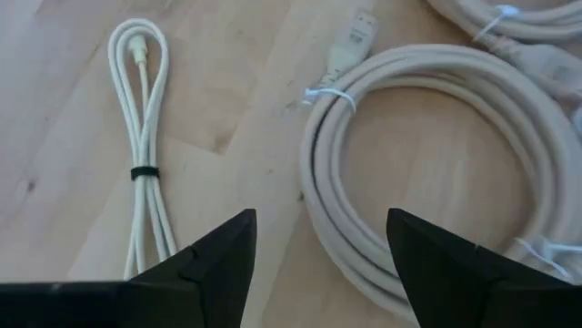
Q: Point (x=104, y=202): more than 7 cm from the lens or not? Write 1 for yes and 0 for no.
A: 1
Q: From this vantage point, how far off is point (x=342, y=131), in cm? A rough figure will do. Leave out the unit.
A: 14
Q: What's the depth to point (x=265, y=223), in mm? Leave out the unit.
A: 143
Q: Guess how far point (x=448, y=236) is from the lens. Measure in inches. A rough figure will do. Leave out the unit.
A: 3
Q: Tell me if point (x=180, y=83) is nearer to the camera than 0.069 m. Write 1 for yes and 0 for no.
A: 0
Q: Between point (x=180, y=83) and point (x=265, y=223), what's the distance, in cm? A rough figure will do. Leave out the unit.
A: 9
